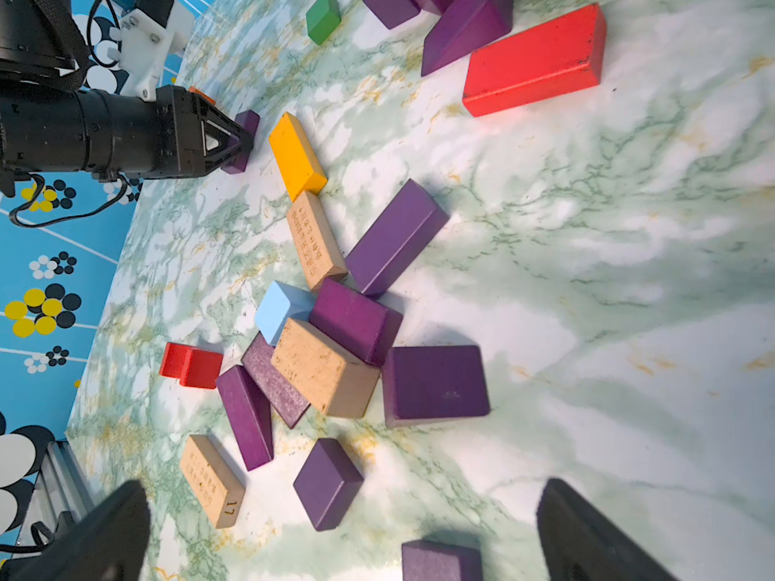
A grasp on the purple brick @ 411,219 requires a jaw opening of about three centimetres.
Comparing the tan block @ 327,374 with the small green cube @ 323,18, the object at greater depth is the small green cube.
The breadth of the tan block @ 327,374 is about three centimetres.
